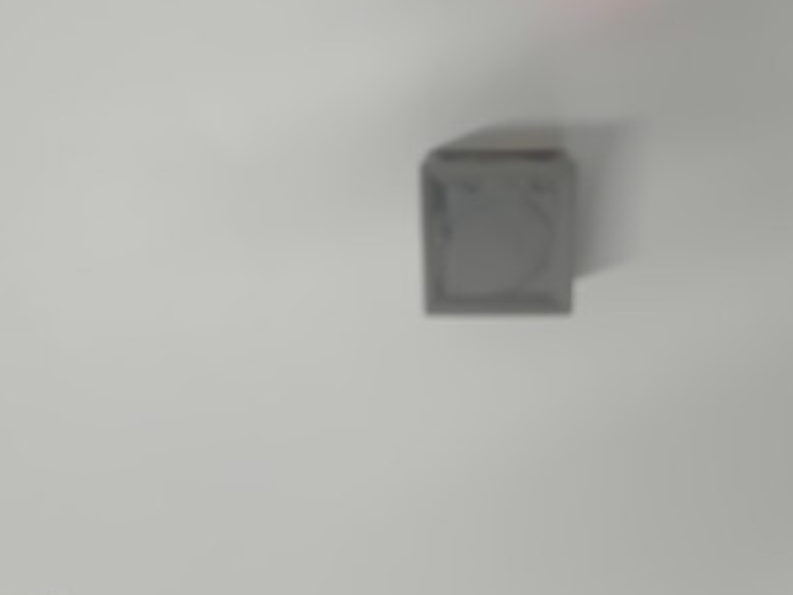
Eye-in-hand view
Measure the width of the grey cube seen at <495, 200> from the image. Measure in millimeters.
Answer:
52 millimeters.
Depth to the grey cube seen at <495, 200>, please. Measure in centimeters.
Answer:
35.5 centimeters.
